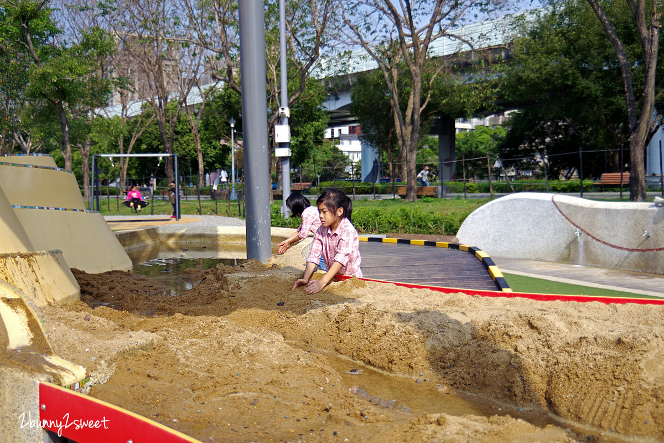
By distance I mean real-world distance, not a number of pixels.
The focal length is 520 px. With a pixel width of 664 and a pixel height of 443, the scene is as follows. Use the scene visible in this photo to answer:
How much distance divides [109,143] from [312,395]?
3460 centimetres

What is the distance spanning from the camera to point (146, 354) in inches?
128

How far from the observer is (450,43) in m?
27.0

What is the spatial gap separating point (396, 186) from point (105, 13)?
1544cm

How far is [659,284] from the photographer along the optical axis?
708 centimetres

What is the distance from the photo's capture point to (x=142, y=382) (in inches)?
115

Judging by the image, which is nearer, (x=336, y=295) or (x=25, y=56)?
(x=336, y=295)

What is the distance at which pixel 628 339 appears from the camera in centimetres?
296

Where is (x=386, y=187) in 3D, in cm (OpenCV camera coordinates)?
(282, -173, 2694)

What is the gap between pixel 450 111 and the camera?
35.2 meters

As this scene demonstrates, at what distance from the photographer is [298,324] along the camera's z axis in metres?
4.33

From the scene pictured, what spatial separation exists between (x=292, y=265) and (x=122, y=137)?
104ft

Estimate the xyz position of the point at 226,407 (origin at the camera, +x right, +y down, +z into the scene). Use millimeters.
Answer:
(-564, 991, 2771)

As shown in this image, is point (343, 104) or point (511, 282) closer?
point (511, 282)

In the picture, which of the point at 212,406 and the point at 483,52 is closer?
the point at 212,406

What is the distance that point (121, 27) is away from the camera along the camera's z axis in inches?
930

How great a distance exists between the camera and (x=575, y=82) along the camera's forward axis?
1081 inches

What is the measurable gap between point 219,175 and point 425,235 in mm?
32567

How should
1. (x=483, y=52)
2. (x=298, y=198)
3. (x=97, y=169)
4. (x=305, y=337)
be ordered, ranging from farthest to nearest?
(x=483, y=52), (x=97, y=169), (x=298, y=198), (x=305, y=337)

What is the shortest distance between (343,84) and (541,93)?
13392 millimetres

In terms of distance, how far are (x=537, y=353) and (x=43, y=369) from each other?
8.99 ft

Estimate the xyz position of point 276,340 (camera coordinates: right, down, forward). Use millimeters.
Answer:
(-415, 891, 3891)

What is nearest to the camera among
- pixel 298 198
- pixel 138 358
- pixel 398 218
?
pixel 138 358
